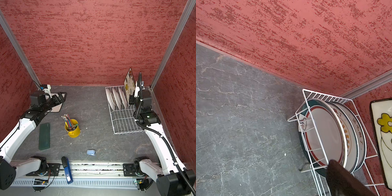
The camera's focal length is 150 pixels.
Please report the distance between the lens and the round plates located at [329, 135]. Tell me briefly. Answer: About 18.3 in from the camera.
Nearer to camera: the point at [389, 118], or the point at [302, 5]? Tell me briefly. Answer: The point at [302, 5].
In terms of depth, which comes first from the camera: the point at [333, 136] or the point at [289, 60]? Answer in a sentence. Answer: That's the point at [333, 136].
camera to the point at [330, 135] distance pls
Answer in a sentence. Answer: It's 18.1 in away.
